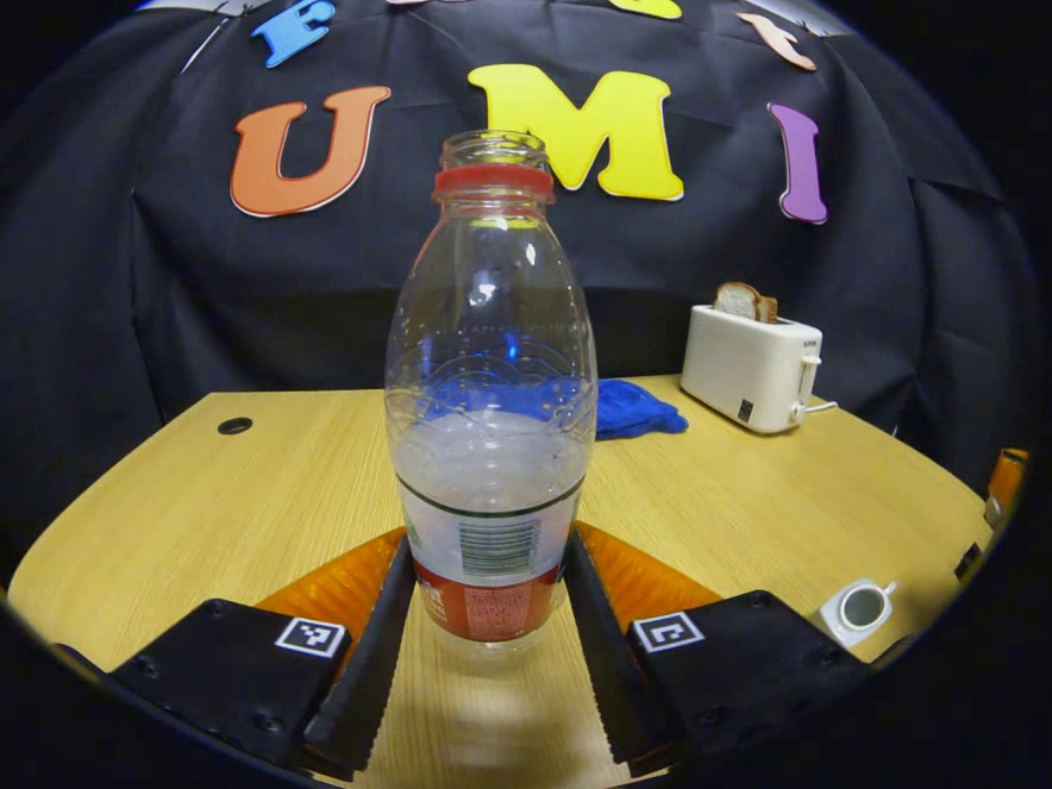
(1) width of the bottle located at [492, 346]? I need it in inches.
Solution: About 2 in
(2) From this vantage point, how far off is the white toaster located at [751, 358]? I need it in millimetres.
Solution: About 379 mm
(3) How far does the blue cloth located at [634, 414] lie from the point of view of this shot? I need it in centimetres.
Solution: About 41 cm
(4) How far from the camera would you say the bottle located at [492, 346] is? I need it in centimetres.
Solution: About 9 cm
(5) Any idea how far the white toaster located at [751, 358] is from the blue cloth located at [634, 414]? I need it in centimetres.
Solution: About 17 cm
